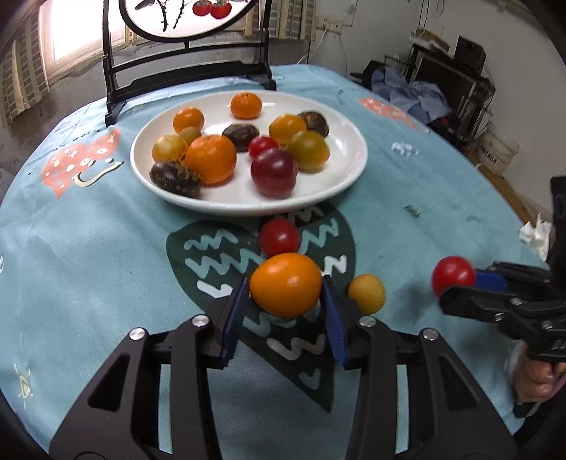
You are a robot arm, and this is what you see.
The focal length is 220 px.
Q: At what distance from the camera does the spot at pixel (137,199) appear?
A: 17.0 centimeters
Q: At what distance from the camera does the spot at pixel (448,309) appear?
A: 8.9 centimeters
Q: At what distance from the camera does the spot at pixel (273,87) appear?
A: 40.3 centimeters
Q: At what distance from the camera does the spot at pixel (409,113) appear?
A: 83.0 centimeters
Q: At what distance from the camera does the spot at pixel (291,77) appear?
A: 48.9 centimeters
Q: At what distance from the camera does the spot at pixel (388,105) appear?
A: 42.4 centimeters
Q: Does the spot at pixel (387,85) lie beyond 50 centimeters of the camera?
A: yep
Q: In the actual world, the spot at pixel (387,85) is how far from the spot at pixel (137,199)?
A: 125.2 centimeters
